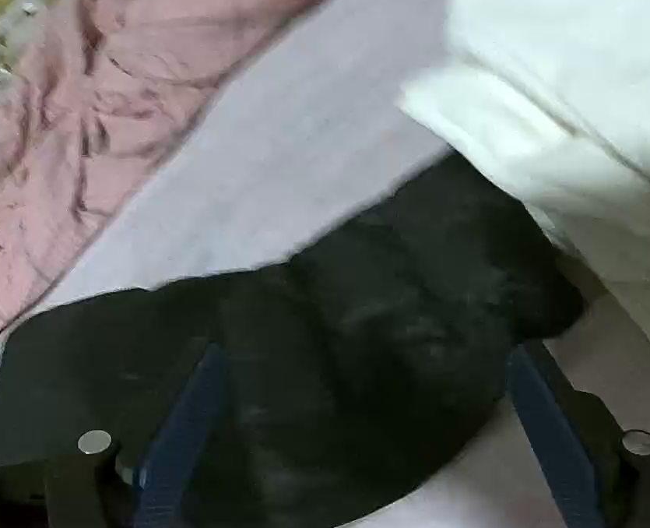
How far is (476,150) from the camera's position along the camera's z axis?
161 mm

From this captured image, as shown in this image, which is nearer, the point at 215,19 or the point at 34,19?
the point at 215,19

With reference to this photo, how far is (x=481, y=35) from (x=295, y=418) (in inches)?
6.47

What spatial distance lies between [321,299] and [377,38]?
0.258 m

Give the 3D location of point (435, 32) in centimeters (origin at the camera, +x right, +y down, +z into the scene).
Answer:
(8.1, -17.2, 32.0)

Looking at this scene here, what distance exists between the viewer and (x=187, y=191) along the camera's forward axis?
0.412 meters

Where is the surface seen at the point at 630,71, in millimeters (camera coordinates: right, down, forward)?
(90, -56, 112)

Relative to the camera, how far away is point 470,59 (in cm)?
17.3

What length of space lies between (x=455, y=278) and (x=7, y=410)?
0.721ft

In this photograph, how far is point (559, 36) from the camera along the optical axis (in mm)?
137

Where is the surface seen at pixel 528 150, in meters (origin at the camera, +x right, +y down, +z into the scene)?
(0.067, -0.037, 0.144)

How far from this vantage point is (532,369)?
94 millimetres

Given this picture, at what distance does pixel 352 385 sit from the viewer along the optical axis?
179 millimetres

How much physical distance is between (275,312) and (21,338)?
0.144 meters

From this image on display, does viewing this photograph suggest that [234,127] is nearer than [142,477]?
No

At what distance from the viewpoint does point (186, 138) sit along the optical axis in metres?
0.474

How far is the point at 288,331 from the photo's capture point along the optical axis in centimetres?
19.9

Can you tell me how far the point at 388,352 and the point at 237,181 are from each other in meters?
0.230

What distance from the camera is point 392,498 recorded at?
162 mm

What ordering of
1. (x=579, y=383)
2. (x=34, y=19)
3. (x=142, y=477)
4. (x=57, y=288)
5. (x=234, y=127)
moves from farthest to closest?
(x=34, y=19) > (x=57, y=288) > (x=234, y=127) > (x=579, y=383) > (x=142, y=477)

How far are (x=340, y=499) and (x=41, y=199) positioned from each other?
501 mm

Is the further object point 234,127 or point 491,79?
point 234,127

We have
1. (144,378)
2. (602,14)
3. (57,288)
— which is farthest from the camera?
(57,288)
